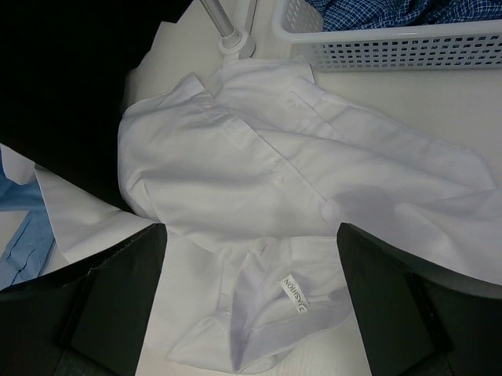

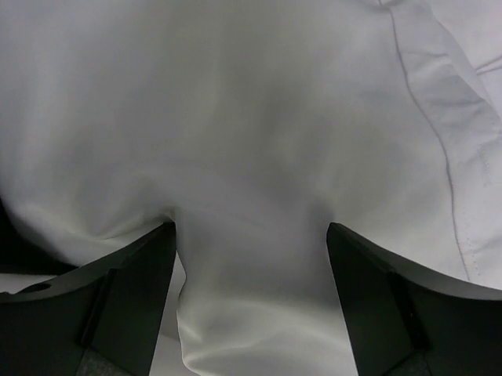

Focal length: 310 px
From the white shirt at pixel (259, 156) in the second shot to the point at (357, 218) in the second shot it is five centimetres.
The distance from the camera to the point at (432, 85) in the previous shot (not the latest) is thirty-nine centimetres.
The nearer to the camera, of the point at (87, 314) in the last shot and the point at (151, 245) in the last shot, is the point at (87, 314) in the last shot.
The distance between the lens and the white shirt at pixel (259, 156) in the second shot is twelve centimetres.
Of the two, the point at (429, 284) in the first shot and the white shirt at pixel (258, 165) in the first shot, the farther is the white shirt at pixel (258, 165) in the first shot.
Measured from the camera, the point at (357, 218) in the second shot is thirteen centimetres away.
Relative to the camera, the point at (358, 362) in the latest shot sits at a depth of eleven centimetres.
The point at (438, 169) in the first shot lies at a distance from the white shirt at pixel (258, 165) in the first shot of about twenty-one centimetres.
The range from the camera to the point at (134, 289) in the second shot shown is ten centimetres.
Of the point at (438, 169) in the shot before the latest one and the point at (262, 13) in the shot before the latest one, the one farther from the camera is the point at (262, 13) in the shot before the latest one.
